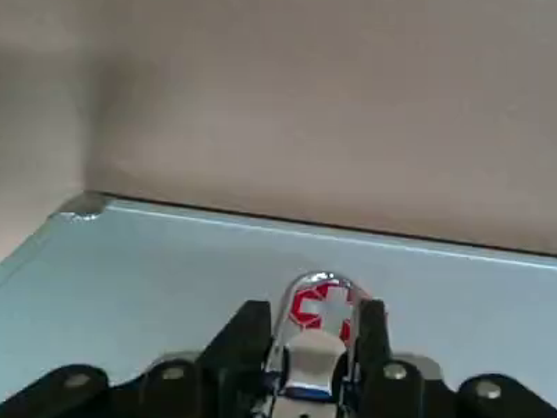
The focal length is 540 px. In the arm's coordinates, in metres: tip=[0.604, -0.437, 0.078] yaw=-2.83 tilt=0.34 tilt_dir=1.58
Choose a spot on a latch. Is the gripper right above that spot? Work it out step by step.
Latch: pixel (320, 314)
Spot straight below the gripper: (312, 328)
Gap right in the image ~ -0.001 m
Gap up in the image ~ -0.008 m (measured parallel to the ground, though from here the point appears above the landing spot)
Image right, in the arm's axes = (cos(yaw), sin(yaw)) = (cos(-2.83), sin(-2.83)) = (-0.952, -0.307)
Image up, in the arm's axes = (-sin(yaw), cos(yaw)) = (0.307, -0.952)
Move = gap right * image right + gap up * image up = -0.001 * (-0.952, -0.307) + (-0.008) * (0.307, -0.952) = (-0.002, 0.008) m
New position = tip + move = (0.604, -0.437) + (-0.002, 0.008) = (0.602, -0.429) m
Length of the move = sqrt((-0.002)**2 + 0.008**2) = 0.008 m
Lined up (within 0.02 m)? 0.008 < 0.02, so yes
